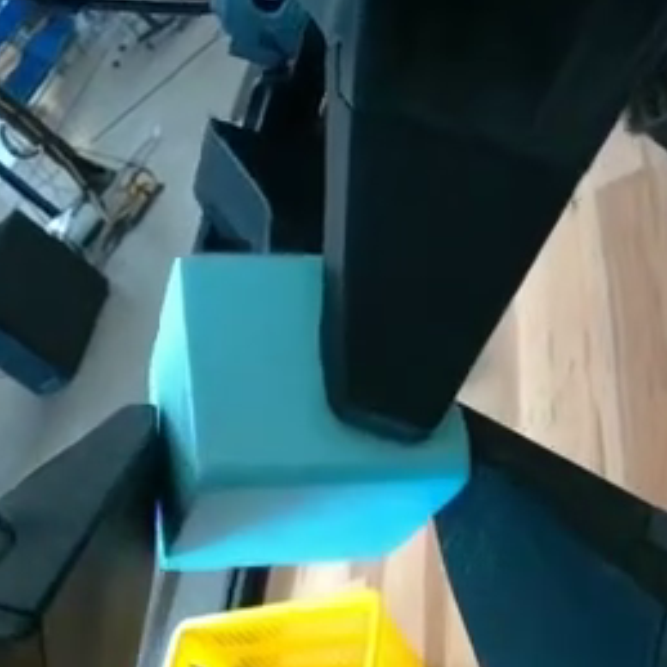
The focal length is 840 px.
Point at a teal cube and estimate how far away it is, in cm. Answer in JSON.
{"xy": [305, 490], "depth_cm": 8.6}
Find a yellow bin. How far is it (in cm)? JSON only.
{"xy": [269, 663], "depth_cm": 48.7}
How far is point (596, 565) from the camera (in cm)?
6.7
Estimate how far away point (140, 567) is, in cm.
8.9
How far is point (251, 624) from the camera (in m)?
0.47
